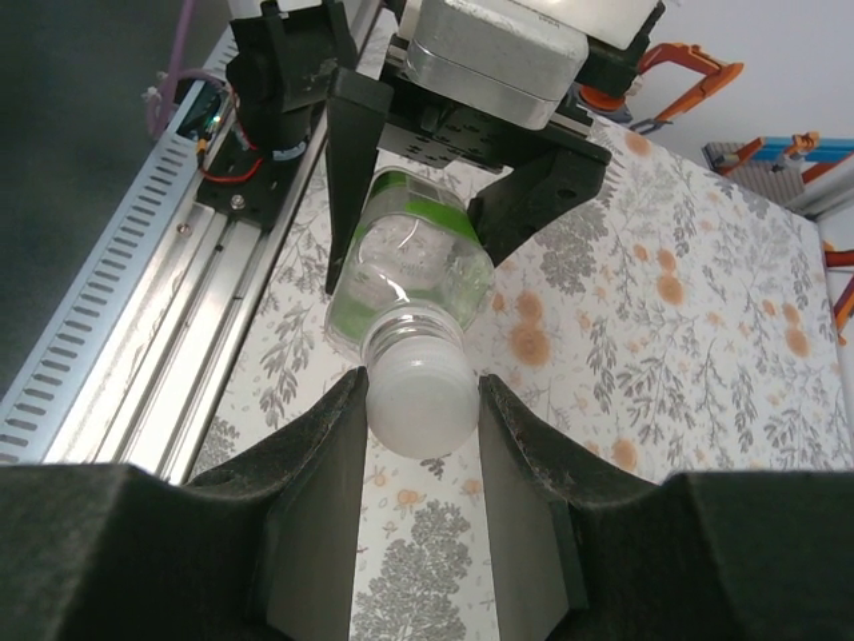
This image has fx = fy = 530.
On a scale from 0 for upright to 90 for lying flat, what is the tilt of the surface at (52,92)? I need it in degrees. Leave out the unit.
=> 90
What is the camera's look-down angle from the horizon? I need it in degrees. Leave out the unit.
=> 60
